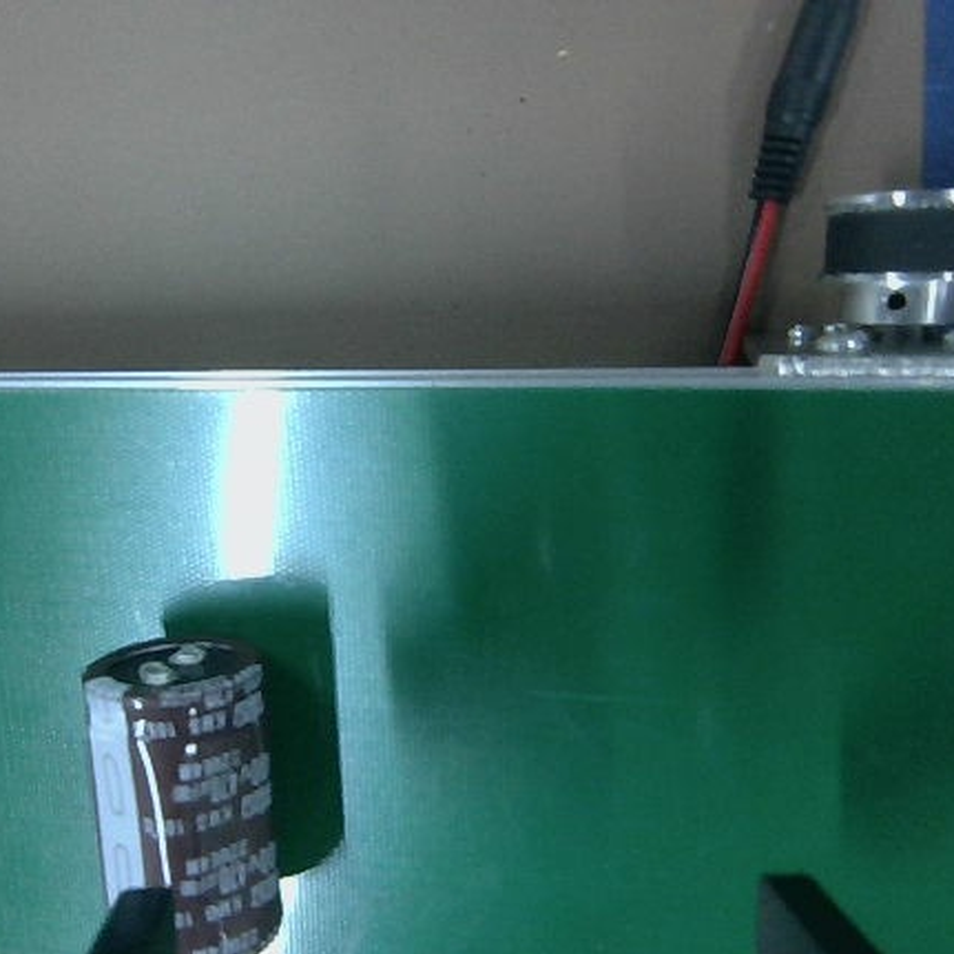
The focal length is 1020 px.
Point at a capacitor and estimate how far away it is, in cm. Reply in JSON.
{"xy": [173, 707], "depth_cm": 16.1}
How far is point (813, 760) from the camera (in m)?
0.162
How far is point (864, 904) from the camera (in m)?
0.165
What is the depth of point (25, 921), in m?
0.211
